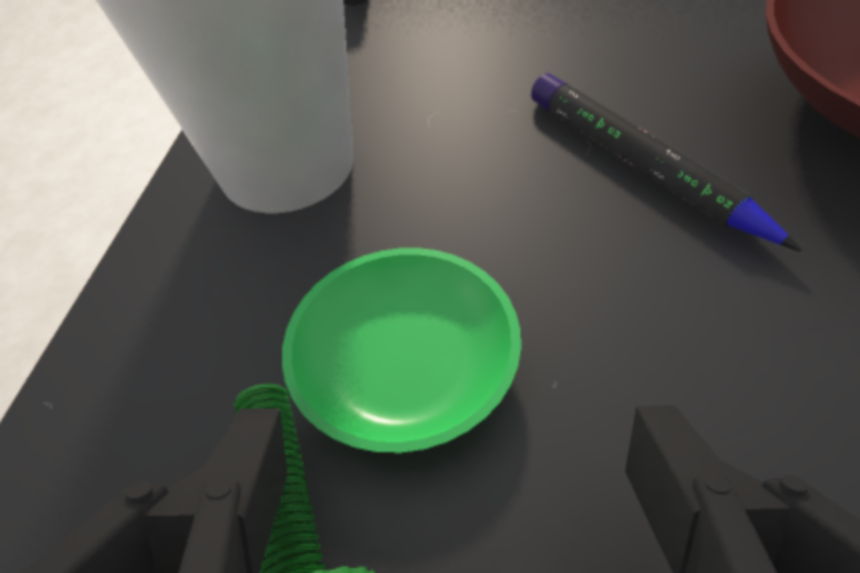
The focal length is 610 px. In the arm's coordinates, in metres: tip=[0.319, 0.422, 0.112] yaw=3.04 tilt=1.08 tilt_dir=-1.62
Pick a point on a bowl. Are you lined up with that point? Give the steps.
Bowl: pixel (401, 350)
Where the gripper would land if lowered straight down: (462, 490)
Offset right in the picture ≈ -0.018 m
Offset up in the picture ≈ 0.046 m
Picture right, in the arm's axes = (cos(yaw), sin(yaw)) = (cos(3.04), sin(3.04)) = (-0.995, 0.101)
Picture up, in the arm's axes = (-sin(yaw), cos(yaw)) = (-0.101, -0.995)
Move = offset right × picture right + offset up × picture up = -0.018 × (-0.995, 0.101) + 0.046 × (-0.101, -0.995) = (0.013, -0.048) m
Goal = tip + move = (0.319, 0.422) + (0.013, -0.048) = (0.332, 0.374) m
Distance to move = √(0.013² + (-0.048)²) = 0.050 m
Lined up (within 0.02 m)? 0.050 ≥ 0.02, so no
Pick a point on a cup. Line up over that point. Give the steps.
Cup: pixel (251, 90)
Where the gripper would land if lowered straight down: (462, 490)
Offset right in the picture ≈ -0.062 m
Offset up in the picture ≈ 0.113 m
Picture right, in the arm's axes = (cos(yaw), sin(yaw)) = (cos(3.04), sin(3.04)) = (-0.995, 0.101)
Picture up, in the arm's axes = (-sin(yaw), cos(yaw)) = (-0.101, -0.995)
Move = offset right × picture right + offset up × picture up = -0.062 × (-0.995, 0.101) + 0.113 × (-0.101, -0.995) = (0.050, -0.119) m
Goal = tip + move = (0.319, 0.422) + (0.050, -0.119) = (0.369, 0.303) m
Distance to move = √(0.050² + (-0.119)²) = 0.129 m
Lined up already (within 0.02 m)? 0.129 ≥ 0.02, so no
